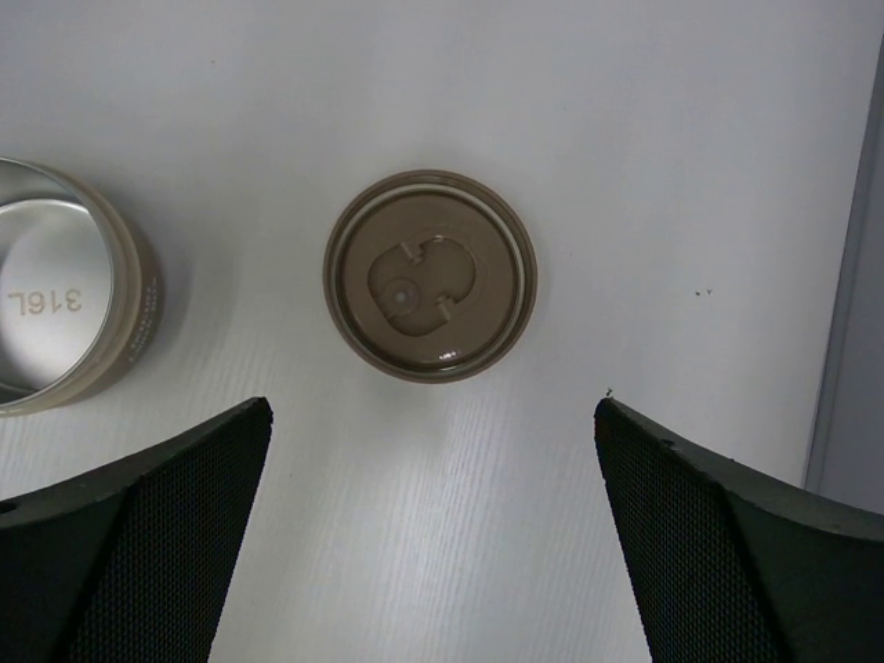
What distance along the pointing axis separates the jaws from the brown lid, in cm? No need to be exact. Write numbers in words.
fourteen centimetres
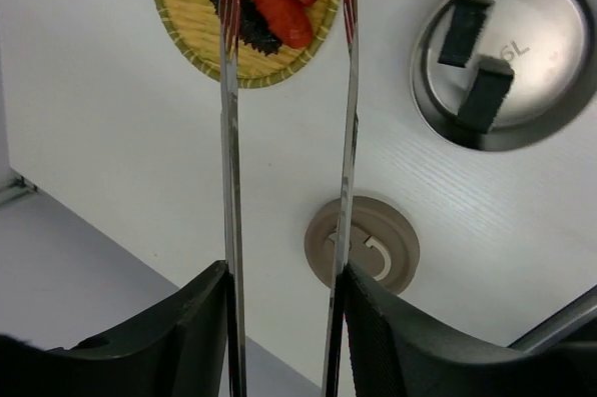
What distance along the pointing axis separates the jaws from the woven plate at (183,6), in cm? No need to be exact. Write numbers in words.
twenty-nine centimetres
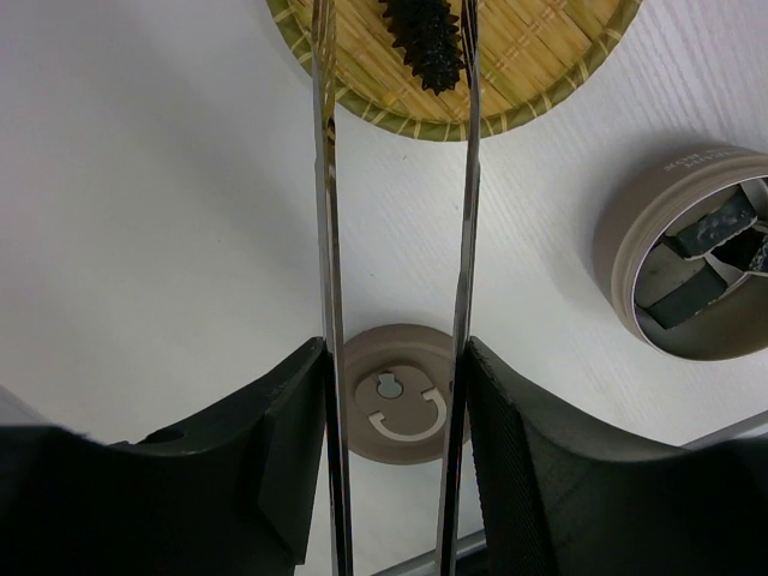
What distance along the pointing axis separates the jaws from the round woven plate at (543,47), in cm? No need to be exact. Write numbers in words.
fifteen centimetres
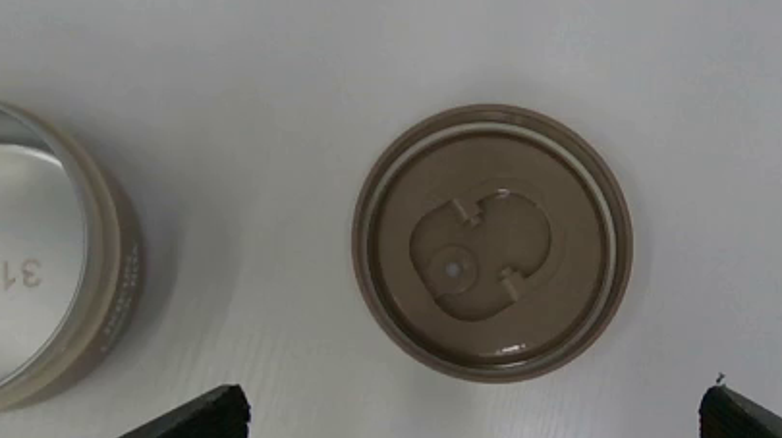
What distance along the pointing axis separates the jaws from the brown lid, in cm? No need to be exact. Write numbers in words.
fifteen centimetres
